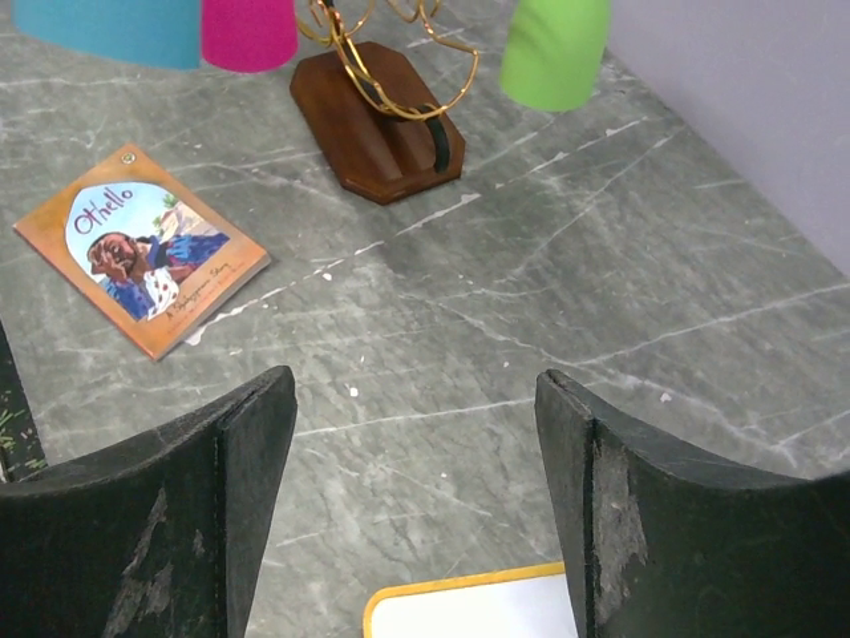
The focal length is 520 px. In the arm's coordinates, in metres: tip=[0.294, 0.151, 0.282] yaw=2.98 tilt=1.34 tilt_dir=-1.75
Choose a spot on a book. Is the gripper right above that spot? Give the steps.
Book: at (152, 255)
Spot straight below the gripper: (403, 497)
Error right in the image: about -0.229 m
Error up in the image: about 0.200 m
Image right, in the arm's axes = (cos(yaw), sin(yaw)) = (cos(2.98), sin(2.98)) = (-0.987, 0.161)
Image up, in the arm's axes = (-sin(yaw), cos(yaw)) = (-0.161, -0.987)
Move = error right * image right + error up * image up = -0.229 * (-0.987, 0.161) + 0.200 * (-0.161, -0.987) = (0.194, -0.234) m
Goal = tip + move = (0.294, 0.151) + (0.194, -0.234) = (0.488, -0.083) m
Length of the move = sqrt(0.194^2 + (-0.234)^2) = 0.304 m
Lined up (within 0.02 m)? 0.304 >= 0.02, so no
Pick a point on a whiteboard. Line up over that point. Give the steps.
Whiteboard: at (518, 608)
Spot straight below the gripper: (403, 497)
Error right in the image: about 0.065 m
Error up in the image: about -0.069 m
Image right, in the arm's axes = (cos(yaw), sin(yaw)) = (cos(2.98), sin(2.98)) = (-0.987, 0.161)
Image up, in the arm's axes = (-sin(yaw), cos(yaw)) = (-0.161, -0.987)
Move = error right * image right + error up * image up = 0.065 * (-0.987, 0.161) + (-0.069) * (-0.161, -0.987) = (-0.053, 0.079) m
Goal = tip + move = (0.294, 0.151) + (-0.053, 0.079) = (0.241, 0.230) m
Length of the move = sqrt((-0.053)^2 + 0.079^2) = 0.095 m
Lined up already (within 0.02 m)? 0.095 >= 0.02, so no
